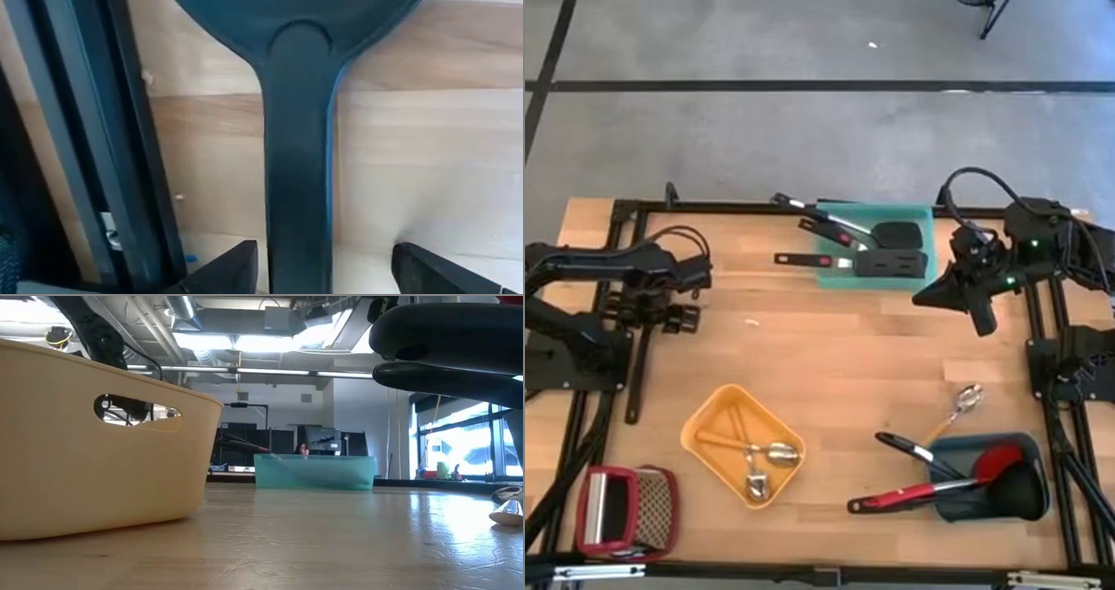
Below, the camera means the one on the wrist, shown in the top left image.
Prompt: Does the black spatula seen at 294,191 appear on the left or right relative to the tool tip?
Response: Left

